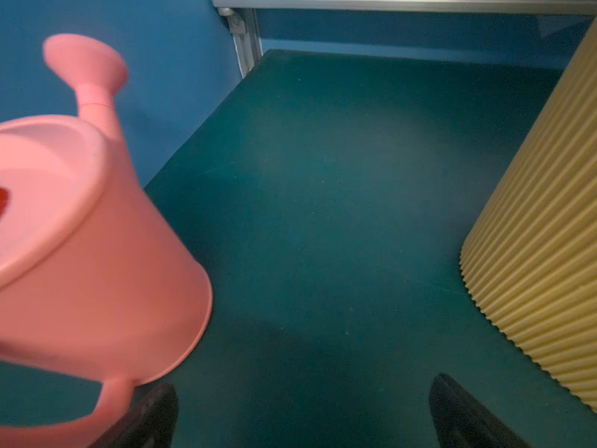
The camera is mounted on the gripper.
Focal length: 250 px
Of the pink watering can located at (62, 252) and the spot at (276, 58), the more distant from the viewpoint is the spot at (276, 58).
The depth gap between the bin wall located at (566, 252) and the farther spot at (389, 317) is 0.060 m.
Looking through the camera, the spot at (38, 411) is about 0.147 m away.
